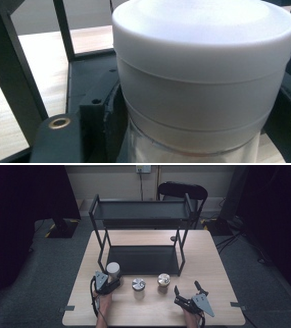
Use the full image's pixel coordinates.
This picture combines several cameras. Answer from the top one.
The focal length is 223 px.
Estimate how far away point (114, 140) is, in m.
0.080
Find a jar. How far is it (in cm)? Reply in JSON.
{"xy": [204, 60], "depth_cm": 5.5}
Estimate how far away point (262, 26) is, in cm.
6.4
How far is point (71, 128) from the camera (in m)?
0.065
